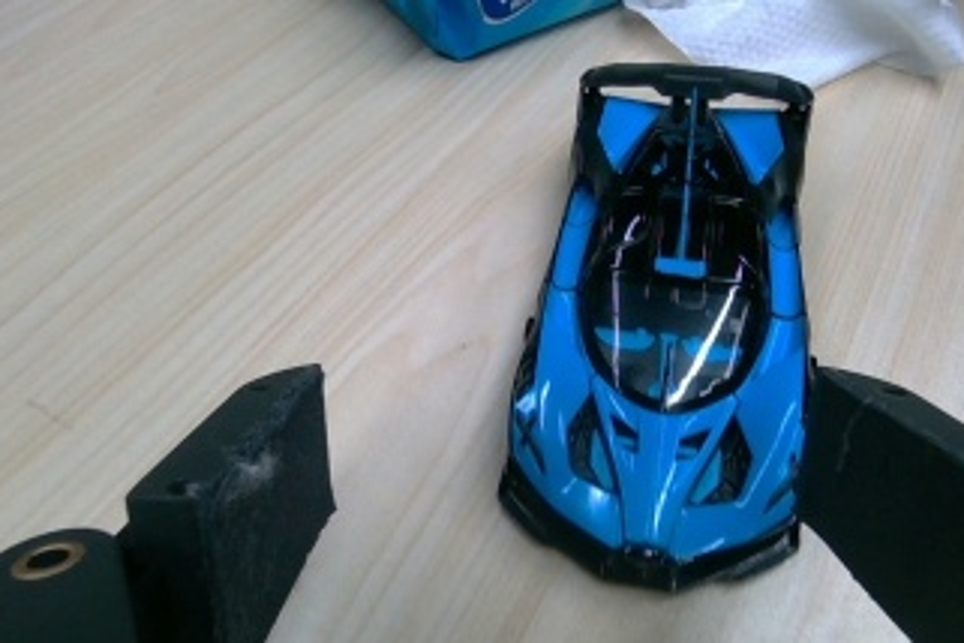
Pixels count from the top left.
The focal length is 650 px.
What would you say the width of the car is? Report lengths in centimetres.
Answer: 6.3
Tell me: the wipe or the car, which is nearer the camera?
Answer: car
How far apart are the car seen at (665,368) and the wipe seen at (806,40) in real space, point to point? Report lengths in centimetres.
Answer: 18.4
